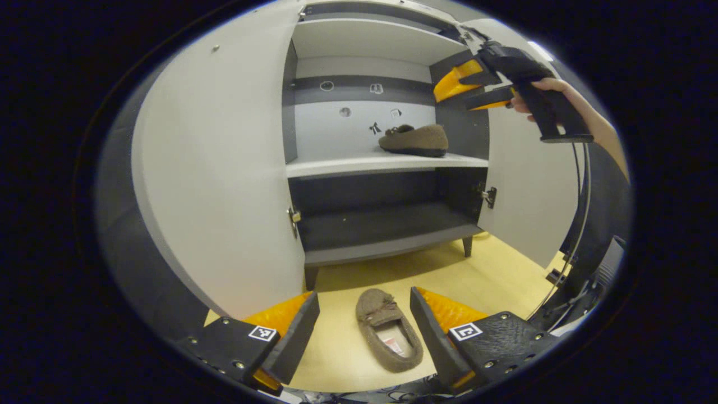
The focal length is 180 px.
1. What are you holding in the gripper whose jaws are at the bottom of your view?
Nothing, the jaws are open
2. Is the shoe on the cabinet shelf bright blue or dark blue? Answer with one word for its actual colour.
Brown
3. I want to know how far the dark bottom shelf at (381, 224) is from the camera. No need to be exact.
Around 46 centimetres.
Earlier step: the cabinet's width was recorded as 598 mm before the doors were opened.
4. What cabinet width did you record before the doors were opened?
The recorded cabinet width was 598 mm.
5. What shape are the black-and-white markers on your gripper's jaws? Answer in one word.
Square
